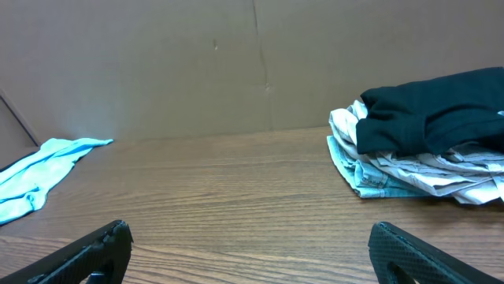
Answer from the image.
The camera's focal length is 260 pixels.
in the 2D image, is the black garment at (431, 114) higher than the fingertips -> Yes.
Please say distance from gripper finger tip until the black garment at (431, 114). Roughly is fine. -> Approximately 305 mm.
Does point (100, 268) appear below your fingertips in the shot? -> Yes.
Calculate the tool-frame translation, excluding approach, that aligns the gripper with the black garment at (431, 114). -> Right 214 mm, down 25 mm.
